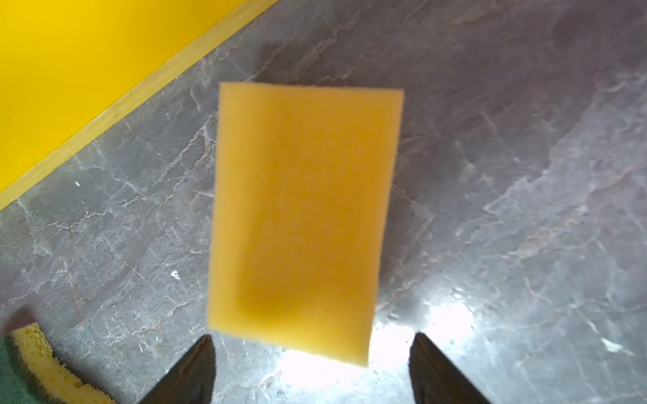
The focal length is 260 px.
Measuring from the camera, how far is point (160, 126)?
0.139 metres

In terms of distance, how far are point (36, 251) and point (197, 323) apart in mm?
118

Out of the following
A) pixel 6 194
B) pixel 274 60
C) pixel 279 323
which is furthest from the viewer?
pixel 6 194

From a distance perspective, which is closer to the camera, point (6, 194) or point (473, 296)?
point (473, 296)

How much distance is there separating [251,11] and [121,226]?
13.0 centimetres

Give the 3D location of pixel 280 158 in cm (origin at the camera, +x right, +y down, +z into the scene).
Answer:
(-1.7, -1.5, 10.1)

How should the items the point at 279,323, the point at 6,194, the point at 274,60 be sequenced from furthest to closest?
the point at 6,194 > the point at 274,60 > the point at 279,323

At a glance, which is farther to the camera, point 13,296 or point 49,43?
point 13,296

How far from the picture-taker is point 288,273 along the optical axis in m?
0.104

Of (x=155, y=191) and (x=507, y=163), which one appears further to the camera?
(x=155, y=191)

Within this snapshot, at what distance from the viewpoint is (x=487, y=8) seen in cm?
11.5

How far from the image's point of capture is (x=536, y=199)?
0.118 m

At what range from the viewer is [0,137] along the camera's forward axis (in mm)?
141

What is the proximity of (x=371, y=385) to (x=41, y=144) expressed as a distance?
21.3 cm

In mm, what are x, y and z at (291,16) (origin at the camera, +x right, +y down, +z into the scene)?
(-16, -82, 125)

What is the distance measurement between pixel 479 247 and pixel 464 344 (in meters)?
0.043

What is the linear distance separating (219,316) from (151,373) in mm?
89

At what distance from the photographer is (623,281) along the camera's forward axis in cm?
11.6

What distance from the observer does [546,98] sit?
0.375 ft

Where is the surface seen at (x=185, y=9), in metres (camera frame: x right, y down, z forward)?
(-0.065, -0.084, 0.120)

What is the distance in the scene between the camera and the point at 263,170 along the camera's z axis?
10.2 centimetres

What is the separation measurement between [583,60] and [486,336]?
0.114 m

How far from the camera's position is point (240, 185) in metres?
0.104
